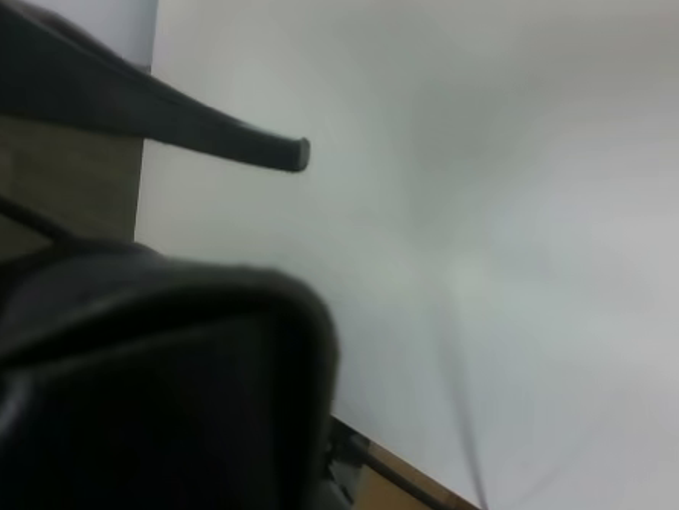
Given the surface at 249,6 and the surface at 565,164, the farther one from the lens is the surface at 249,6.
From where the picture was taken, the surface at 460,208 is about 55.7 cm away.
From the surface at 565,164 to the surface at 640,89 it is 5.6 cm.
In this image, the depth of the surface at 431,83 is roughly 58.7 cm.
